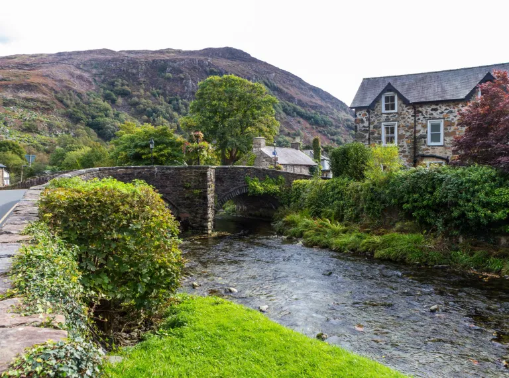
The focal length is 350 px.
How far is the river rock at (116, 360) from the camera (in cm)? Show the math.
Endpoints: (106, 359), (122, 359)
Real size ≈ 20.0 cm
Size in pixels = 122 - 106 = 16 px
Distance = focal length × real size / size in pixels = 350 × 20.0 / 16 = 437.5 cm
